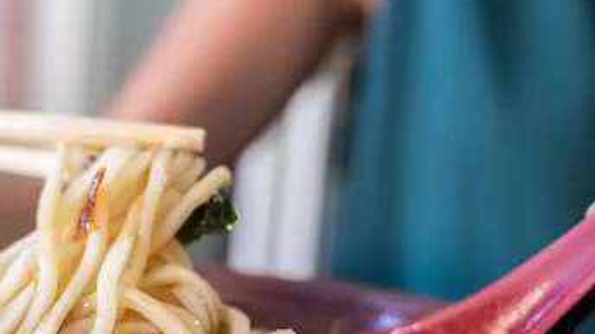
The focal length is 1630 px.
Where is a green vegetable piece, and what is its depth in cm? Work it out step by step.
Location: (210, 218)
Edge pixels: (177, 239), (234, 205)
Size in the image = √((234 - 177)² + (239 - 205)²) = 66 px
Actual size ≈ 1.7 cm
Depth = focal length · actual size / size in the image = 1630 · 1.7 / 66 = 42.0 cm
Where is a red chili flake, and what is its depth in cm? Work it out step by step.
Location: (89, 203)
Edge pixels: (78, 237), (101, 168)
Size in the image = √((101 - 78)² + (237 - 168)²) = 73 px
Actual size ≈ 1.7 cm
Depth = focal length · actual size / size in the image = 1630 · 1.7 / 73 = 38.0 cm
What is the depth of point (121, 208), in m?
0.391
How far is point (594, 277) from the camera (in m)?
0.342
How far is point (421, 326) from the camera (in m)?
0.388
